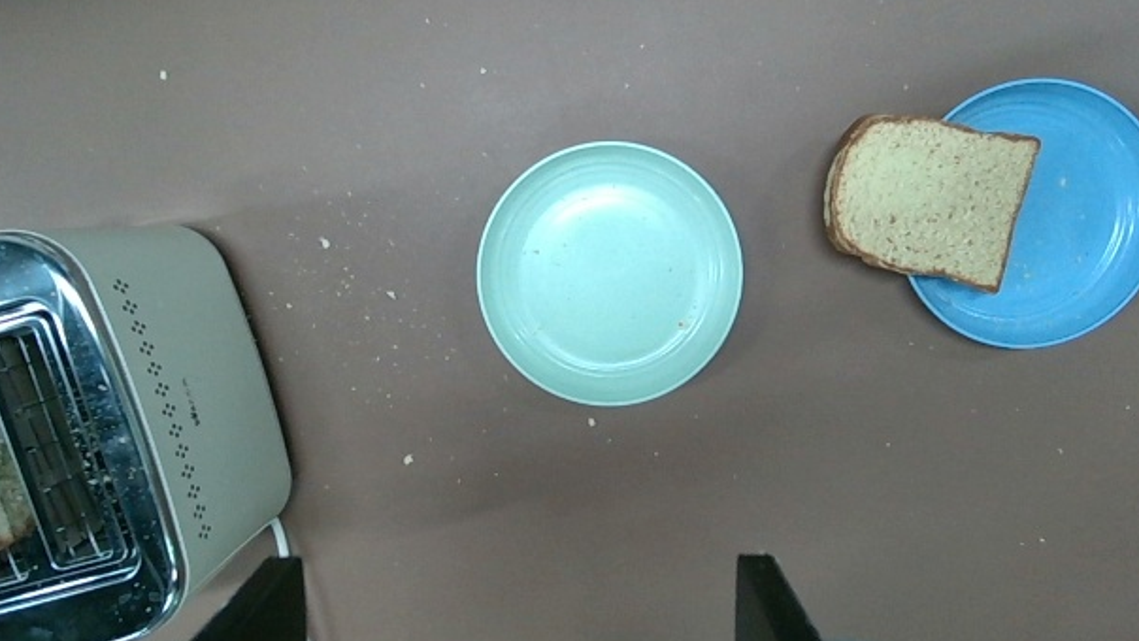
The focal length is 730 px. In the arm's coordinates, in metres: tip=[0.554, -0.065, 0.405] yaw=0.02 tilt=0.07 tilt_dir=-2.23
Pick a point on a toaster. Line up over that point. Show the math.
Toaster: pixel (114, 364)
Spot straight below the gripper: (579, 298)
Offset right in the picture ≈ -0.254 m
Offset up in the picture ≈ -0.006 m
Picture right, in the arm's axes = (cos(yaw), sin(yaw)) = (cos(0.02), sin(0.02)) = (1.000, 0.020)
Picture up, in the arm's axes = (-sin(yaw), cos(yaw)) = (-0.020, 1.000)
Move = offset right × picture right + offset up × picture up = -0.254 × (1.000, 0.020) + (-0.006) × (-0.020, 1.000) = (-0.254, -0.011) m
Target = tip + move = (0.554, -0.065) + (-0.254, -0.011) = (0.300, -0.076) m
Distance to move = √((-0.254)² + (-0.011)²) = 0.254 m
Lined up to begin with (within 0.02 m)? 0.254 ≥ 0.02, so no
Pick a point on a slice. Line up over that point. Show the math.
Slice: pixel (926, 191)
Spot straight below the gripper: (579, 298)
Offset right in the picture ≈ 0.246 m
Offset up in the picture ≈ 0.078 m
Picture right, in the arm's axes = (cos(yaw), sin(yaw)) = (cos(0.02), sin(0.02)) = (1.000, 0.020)
Picture up, in the arm's axes = (-sin(yaw), cos(yaw)) = (-0.020, 1.000)
Move = offset right × picture right + offset up × picture up = 0.246 × (1.000, 0.020) + 0.078 × (-0.020, 1.000) = (0.244, 0.083) m
Target = tip + move = (0.554, -0.065) + (0.244, 0.083) = (0.798, 0.018) m
Distance to move = √(0.244² + 0.083²) = 0.258 m
Lined up to begin with (within 0.02 m)? 0.258 ≥ 0.02, so no
